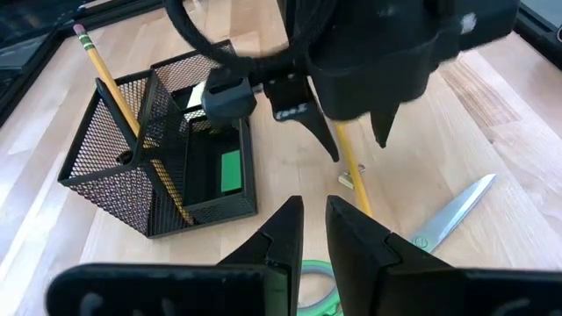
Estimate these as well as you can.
Input: If the robot visits the green-handled scissors at pixel (452, 215) first and then the upright pencil at pixel (106, 80), which way does it travel between them, left or right?
Output: left
Input: A speaker who always confuses left and right asks for 'the right one' of the small green block at pixel (230, 171) and the upright pencil at pixel (106, 80) in this picture. Which do they actually want, the upright pencil at pixel (106, 80) or the small green block at pixel (230, 171)?
Output: the upright pencil
Input: If I pad the canvas so the green-handled scissors at pixel (452, 215) ends up centred, which side needs no padding, right or left?
Output: left
